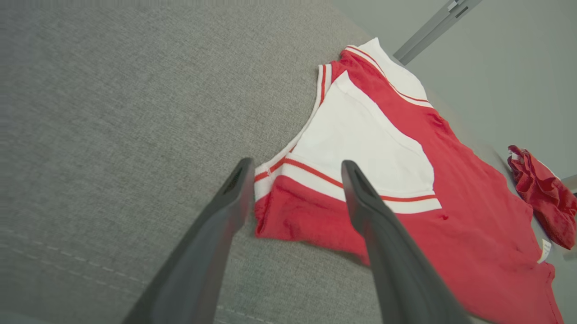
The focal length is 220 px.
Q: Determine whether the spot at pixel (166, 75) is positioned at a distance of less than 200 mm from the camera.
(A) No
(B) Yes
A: (B)
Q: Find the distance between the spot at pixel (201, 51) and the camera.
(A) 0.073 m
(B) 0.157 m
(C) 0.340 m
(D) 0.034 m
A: (B)
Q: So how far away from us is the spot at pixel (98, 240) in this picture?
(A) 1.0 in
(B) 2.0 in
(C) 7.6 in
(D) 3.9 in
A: (D)
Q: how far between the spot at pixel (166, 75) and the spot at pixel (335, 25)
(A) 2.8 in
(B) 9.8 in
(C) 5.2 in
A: (B)
